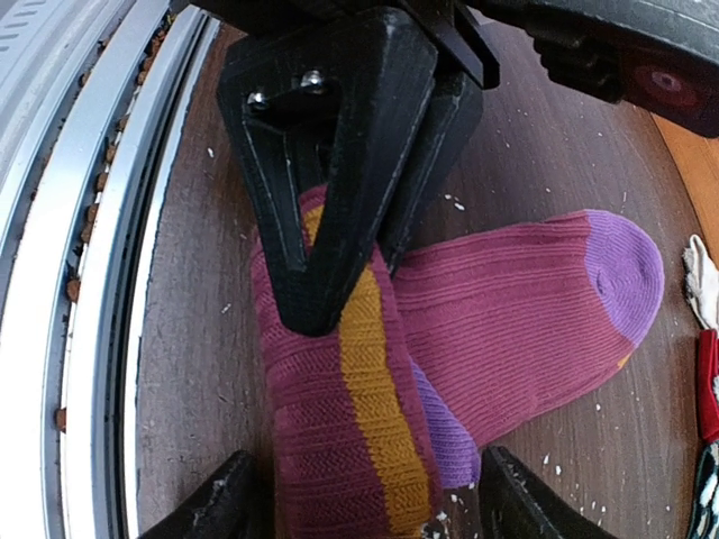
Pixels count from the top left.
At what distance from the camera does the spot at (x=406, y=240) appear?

About 10.4 cm.

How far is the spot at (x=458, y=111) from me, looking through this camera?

It's about 9.5 cm away.

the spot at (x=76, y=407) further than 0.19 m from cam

No

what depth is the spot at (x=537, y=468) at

Roughly 13.4 cm from the viewpoint.

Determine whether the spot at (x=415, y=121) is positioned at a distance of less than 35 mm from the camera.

No

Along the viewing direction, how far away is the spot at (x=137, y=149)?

It's 12.7 cm away.

